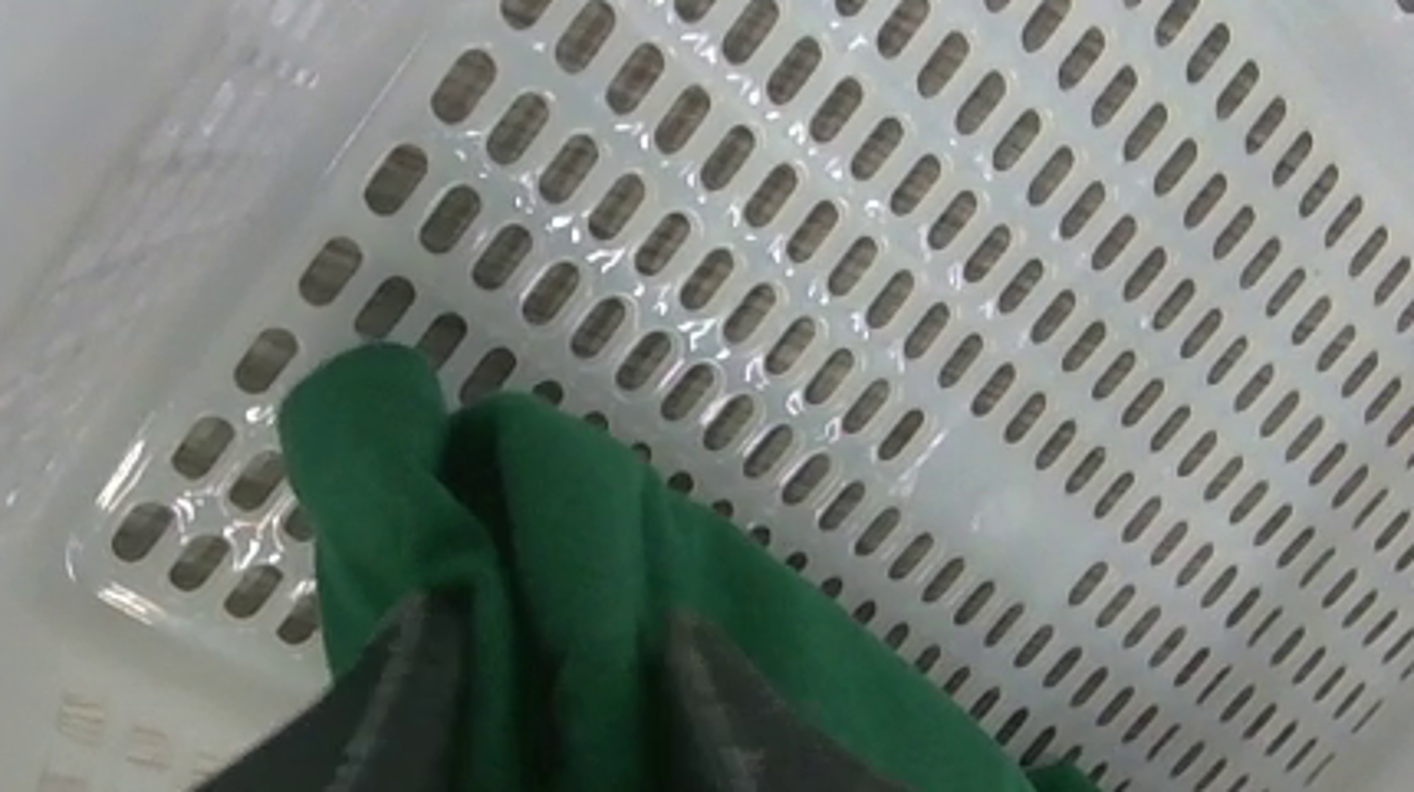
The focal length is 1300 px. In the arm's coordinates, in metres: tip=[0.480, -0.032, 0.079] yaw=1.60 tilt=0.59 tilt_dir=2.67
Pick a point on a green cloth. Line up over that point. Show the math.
Green cloth: pixel (501, 504)
Going straight down, the gripper lands at: (559, 628)
Offset right in the picture ≈ -0.005 m
Offset up in the picture ≈ 0.012 m
Picture right, in the arm's axes = (cos(yaw), sin(yaw)) = (cos(1.60), sin(1.60)) = (-0.029, 1.000)
Picture up, in the arm's axes = (-sin(yaw), cos(yaw)) = (-1.000, -0.029)
Move = offset right × picture right + offset up × picture up = -0.005 × (-0.029, 1.000) + 0.012 × (-1.000, -0.029) = (-0.012, -0.005) m
Target = tip + move = (0.480, -0.032) + (-0.012, -0.005) = (0.468, -0.037) m
Distance to move = √((-0.012)² + (-0.005)²) = 0.013 m
Already lined up (within 0.02 m)? 0.013 < 0.02, so yes
